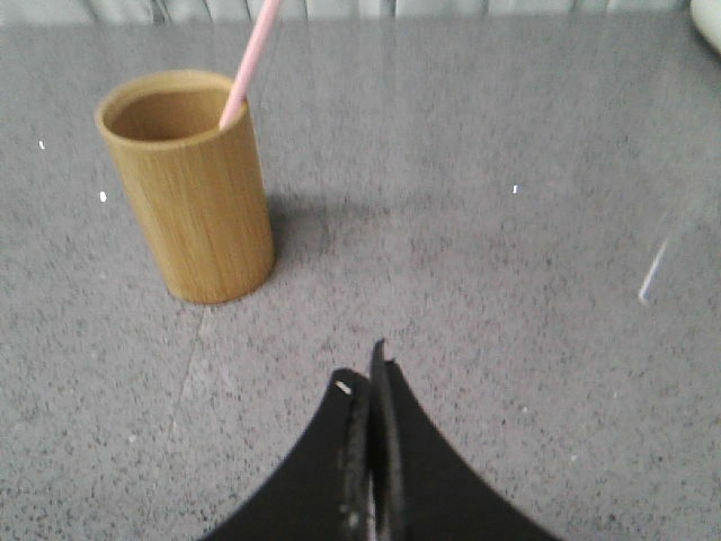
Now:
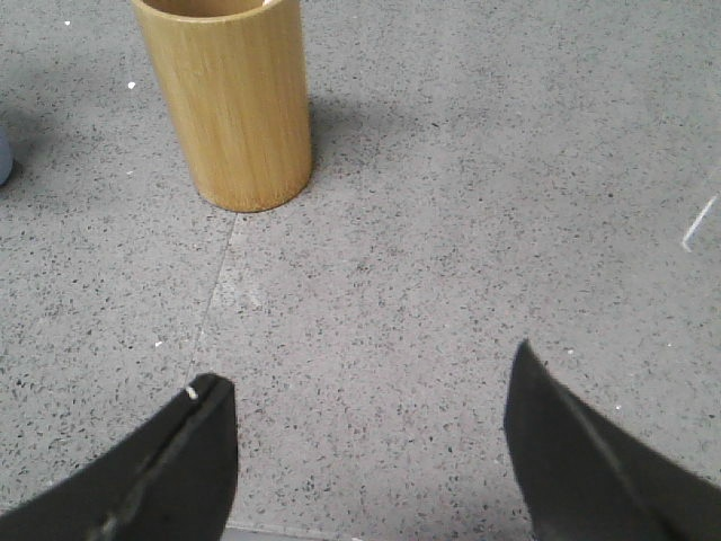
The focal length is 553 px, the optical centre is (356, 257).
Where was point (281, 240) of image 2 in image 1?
[247, 327]
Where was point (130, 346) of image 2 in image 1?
[104, 443]
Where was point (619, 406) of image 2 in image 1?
[574, 457]
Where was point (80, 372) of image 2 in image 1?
[56, 473]
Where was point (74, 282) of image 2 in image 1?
[49, 385]
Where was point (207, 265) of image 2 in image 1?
[178, 357]
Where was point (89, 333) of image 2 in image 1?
[64, 433]
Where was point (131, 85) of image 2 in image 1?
[102, 196]
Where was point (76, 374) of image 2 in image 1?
[52, 476]
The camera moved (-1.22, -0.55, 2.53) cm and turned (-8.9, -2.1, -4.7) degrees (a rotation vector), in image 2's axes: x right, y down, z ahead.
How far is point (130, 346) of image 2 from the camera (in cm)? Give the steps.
Same point in image 1: (104, 443)
Lens distortion: small
Corrected for the turn = (104, 443) rotated by (8.9, 2.1, 4.7) degrees = (126, 330)
Disparity in y = 330 − 346 = -16 px
Pixels from centre = 330 − 257 = 73 px
Depth = (focal length × move down − pixels from centre × move ahead) ÷ disparity = (553 × (-0.55) − 73 × 2.53) ÷ (-16) = (-304.15 − 184.69) ÷ (-16) = -488.84 ÷ (-16) = 30.6 cm
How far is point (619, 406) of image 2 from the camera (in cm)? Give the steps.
Same point in image 1: (574, 457)
Lens distortion: small
Corrected for the turn = (574, 457) rotated by (8.9, 2.1, 4.7) degrees = (574, 384)
Disparity in x = 574 − 619 = -45 px
Pixels from centre = 574 − 356 = 218 px
Depth = (focal length × move right − pixels from centre × move ahead) ÷ disparity = (553 × (-1.22) − 218 × 2.53) ÷ (-45) = (-674.66 − 551.54) ÷ (-45) = -1226.2 ÷ (-45) = 27.2 cm
